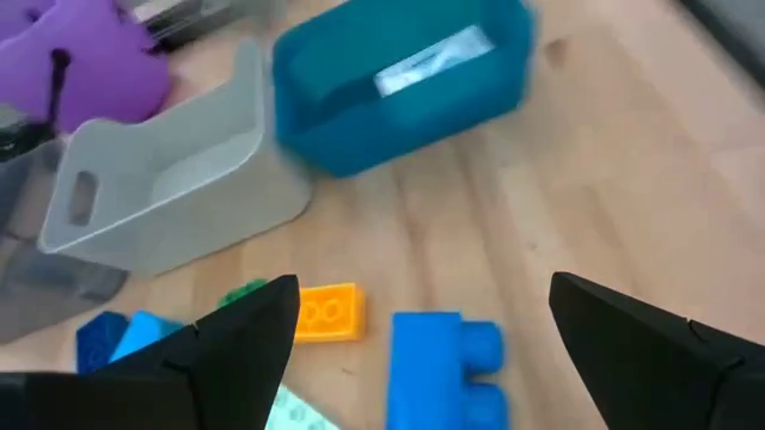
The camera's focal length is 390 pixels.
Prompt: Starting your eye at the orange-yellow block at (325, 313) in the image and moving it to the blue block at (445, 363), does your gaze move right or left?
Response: right

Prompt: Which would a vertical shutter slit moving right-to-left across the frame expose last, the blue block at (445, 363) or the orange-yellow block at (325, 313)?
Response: the orange-yellow block

